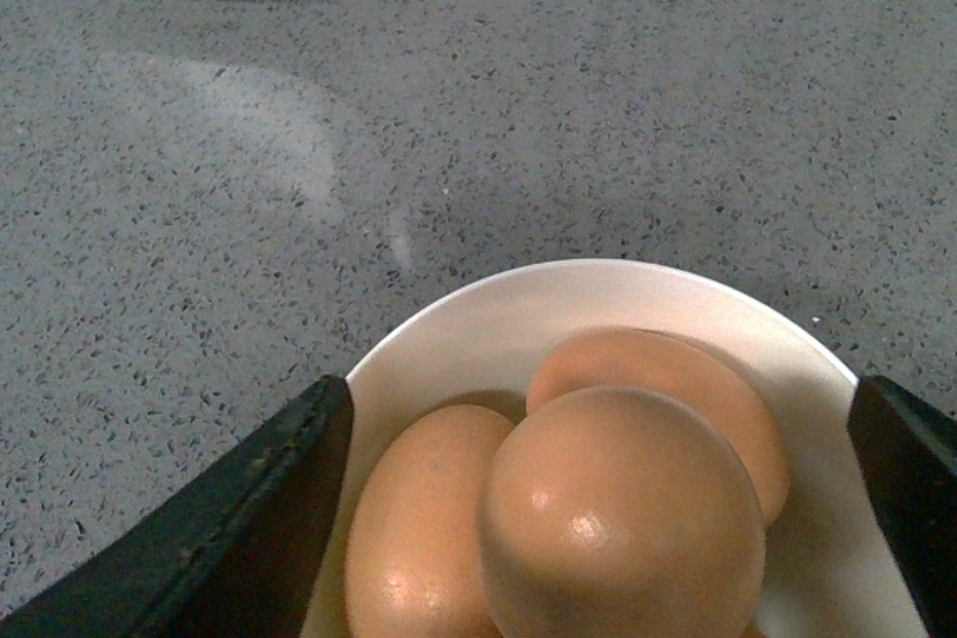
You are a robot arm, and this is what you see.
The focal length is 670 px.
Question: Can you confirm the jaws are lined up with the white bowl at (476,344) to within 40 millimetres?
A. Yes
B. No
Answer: A

